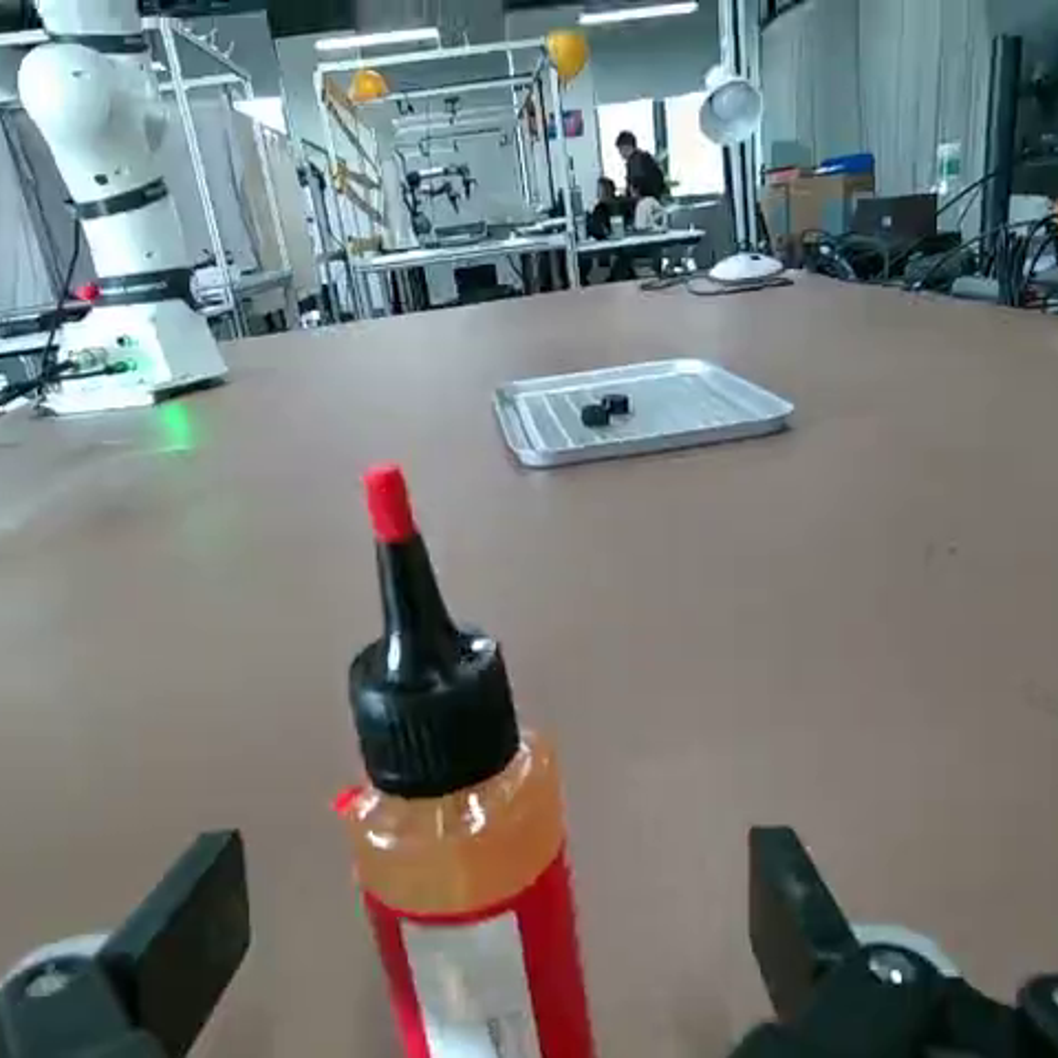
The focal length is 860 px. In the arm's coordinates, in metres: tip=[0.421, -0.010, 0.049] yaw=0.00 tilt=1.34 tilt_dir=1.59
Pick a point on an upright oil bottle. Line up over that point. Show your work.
Upright oil bottle: at (455, 847)
Going straight down, the gripper lands at: (541, 1046)
Error right in the image ~ -0.002 m
Error up in the image ~ -0.036 m (as if seen from straight overhead; perspective puts the point's pixel above the landing spot)
Image right, in the arm's axes = (cos(yaw), sin(yaw)) = (cos(0.00), sin(0.00)) = (1.000, 0.000)
Image up, in the arm's axes = (-sin(yaw), cos(yaw)) = (0.000, 1.000)
Move = error right * image right + error up * image up = -0.002 * (1.000, 0.000) + (-0.036) * (0.000, 1.000) = (-0.002, -0.036) m
Goal = tip + move = (0.421, -0.010) + (-0.002, -0.036) = (0.419, -0.046) m
Length of the move = sqrt((-0.002)**2 + (-0.036)**2) = 0.036 m
Lined up before the move (within 0.02 m)? 0.036 >= 0.02, so no
